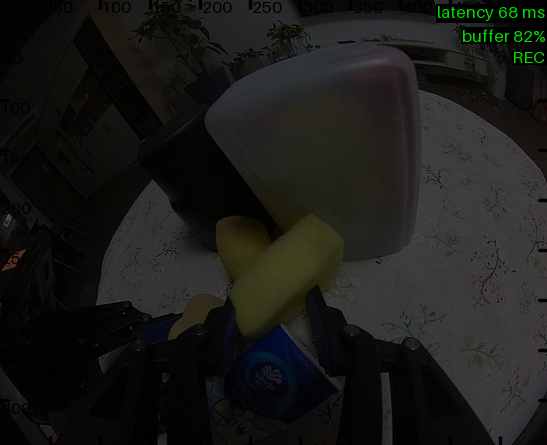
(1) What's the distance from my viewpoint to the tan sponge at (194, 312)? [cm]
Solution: 12.6
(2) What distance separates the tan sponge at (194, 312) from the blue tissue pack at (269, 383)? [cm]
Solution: 6.7
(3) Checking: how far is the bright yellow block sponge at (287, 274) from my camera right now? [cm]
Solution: 10.0
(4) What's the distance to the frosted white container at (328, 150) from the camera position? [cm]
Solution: 8.0
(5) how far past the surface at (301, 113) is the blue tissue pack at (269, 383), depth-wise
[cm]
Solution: 2.3
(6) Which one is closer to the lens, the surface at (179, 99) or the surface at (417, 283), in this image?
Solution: surface at (417, 283)
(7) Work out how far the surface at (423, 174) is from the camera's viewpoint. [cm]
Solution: 15.6
